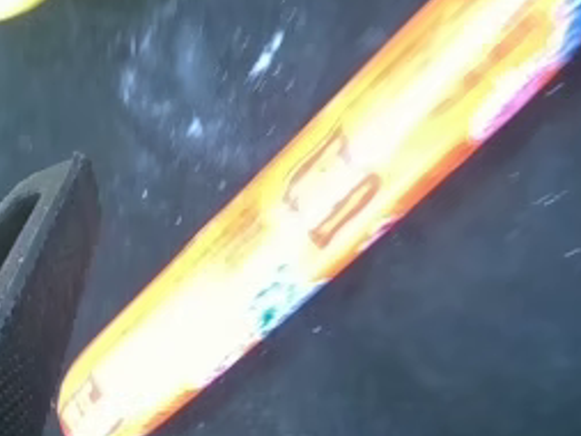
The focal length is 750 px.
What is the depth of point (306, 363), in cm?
20.1
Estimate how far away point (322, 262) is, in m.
0.16
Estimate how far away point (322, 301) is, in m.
0.19
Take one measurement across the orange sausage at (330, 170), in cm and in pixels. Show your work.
Real size ~ 2.7 cm
Endpoints: (297, 137), (386, 226)
Size in pixels = sqrt((386 - 297)**2 + (226 - 137)**2) = 126 px
